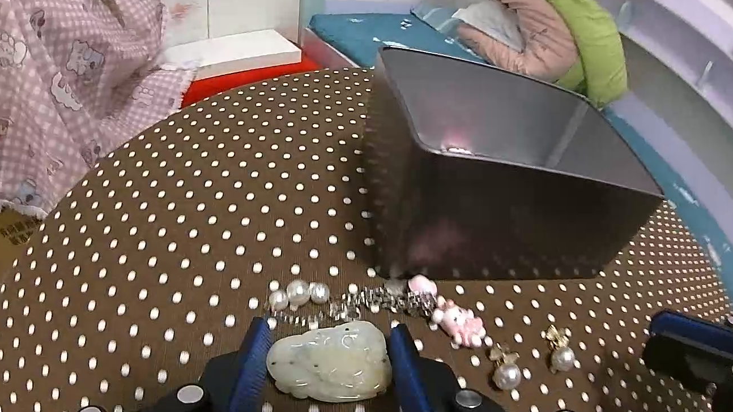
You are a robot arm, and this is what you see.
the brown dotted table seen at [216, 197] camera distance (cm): 17
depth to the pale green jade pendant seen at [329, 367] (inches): 4
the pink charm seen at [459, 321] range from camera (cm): 13
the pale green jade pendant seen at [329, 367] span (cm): 4
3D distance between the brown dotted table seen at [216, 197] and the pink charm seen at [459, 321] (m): 0.13
